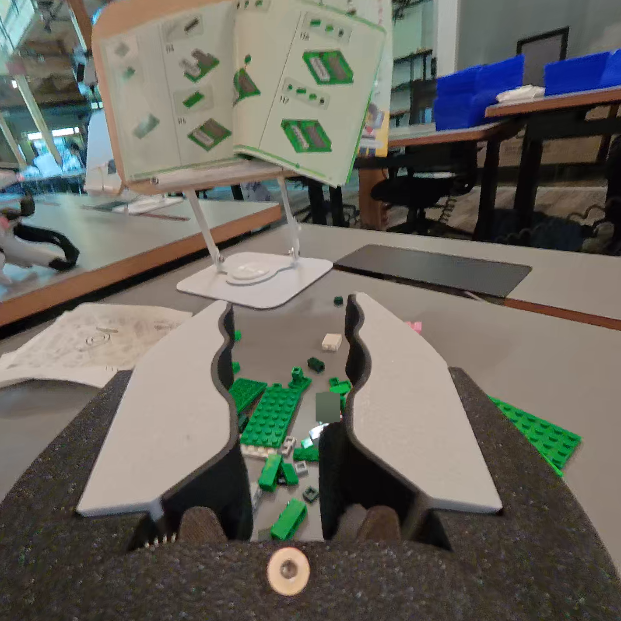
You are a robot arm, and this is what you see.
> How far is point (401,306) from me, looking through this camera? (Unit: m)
Its depth is about 0.422m.
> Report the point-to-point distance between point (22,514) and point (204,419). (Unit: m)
It comes to 0.034m.
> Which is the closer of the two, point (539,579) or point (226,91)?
Point (539,579) is the nearer one.
